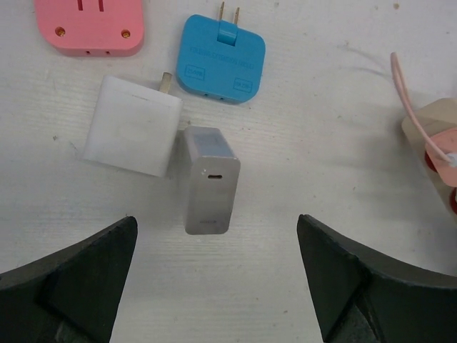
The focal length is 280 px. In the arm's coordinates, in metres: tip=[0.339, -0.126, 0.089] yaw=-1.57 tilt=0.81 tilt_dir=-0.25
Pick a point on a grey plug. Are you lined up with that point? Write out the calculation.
Grey plug: at (209, 180)
Where the gripper would land if lowered straight down: (212, 214)
Error right in the image ≈ -0.003 m
Error up in the image ≈ 0.020 m
Image right, in the arm's axes = (cos(yaw), sin(yaw)) = (cos(-1.57), sin(-1.57)) = (0.001, -1.000)
Image up, in the arm's axes = (-sin(yaw), cos(yaw)) = (1.000, 0.001)
Move = error right · image right + error up · image up = -0.003 · (0.001, -1.000) + 0.020 · (1.000, 0.001) = (0.020, 0.003) m
Target = tip + move = (0.339, -0.126) + (0.020, 0.003) = (0.359, -0.123) m
Distance to move = √(0.020² + 0.003²) = 0.02022 m
Lined up (within 0.02 m)? 0.02022 ≥ 0.02, so no
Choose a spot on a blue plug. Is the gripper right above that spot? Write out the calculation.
Blue plug: at (220, 59)
Where the gripper would land if lowered straight down: (212, 214)
Error right in the image ≈ 0.016 m
Error up in the image ≈ 0.105 m
Image right, in the arm's axes = (cos(yaw), sin(yaw)) = (cos(-1.57), sin(-1.57)) = (0.001, -1.000)
Image up, in the arm's axes = (-sin(yaw), cos(yaw)) = (1.000, 0.001)
Move = error right · image right + error up · image up = 0.016 · (0.001, -1.000) + 0.105 · (1.000, 0.001) = (0.105, -0.016) m
Target = tip + move = (0.339, -0.126) + (0.105, -0.016) = (0.444, -0.142) m
Distance to move = √(0.105² + (-0.016)²) = 0.106 m
Lined up (within 0.02 m)? 0.106 ≥ 0.02, so no
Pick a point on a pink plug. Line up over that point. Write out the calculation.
Pink plug: at (89, 25)
Where the gripper would land if lowered straight down: (212, 214)
Error right in the image ≈ -0.073 m
Error up in the image ≈ 0.119 m
Image right, in the arm's axes = (cos(yaw), sin(yaw)) = (cos(-1.57), sin(-1.57)) = (0.001, -1.000)
Image up, in the arm's axes = (-sin(yaw), cos(yaw)) = (1.000, 0.001)
Move = error right · image right + error up · image up = -0.073 · (0.001, -1.000) + 0.119 · (1.000, 0.001) = (0.119, 0.073) m
Target = tip + move = (0.339, -0.126) + (0.119, 0.073) = (0.458, -0.053) m
Distance to move = √(0.119² + 0.073²) = 0.140 m
Lined up already (within 0.02 m)? 0.140 ≥ 0.02, so no
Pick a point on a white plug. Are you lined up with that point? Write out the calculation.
White plug: at (133, 126)
Where the gripper would land if lowered straight down: (212, 214)
Error right in the image ≈ -0.045 m
Error up in the image ≈ 0.052 m
Image right, in the arm's axes = (cos(yaw), sin(yaw)) = (cos(-1.57), sin(-1.57)) = (0.001, -1.000)
Image up, in the arm's axes = (-sin(yaw), cos(yaw)) = (1.000, 0.001)
Move = error right · image right + error up · image up = -0.045 · (0.001, -1.000) + 0.052 · (1.000, 0.001) = (0.052, 0.045) m
Target = tip + move = (0.339, -0.126) + (0.052, 0.045) = (0.391, -0.081) m
Distance to move = √(0.052² + 0.045²) = 0.069 m
Lined up (within 0.02 m)? 0.069 ≥ 0.02, so no
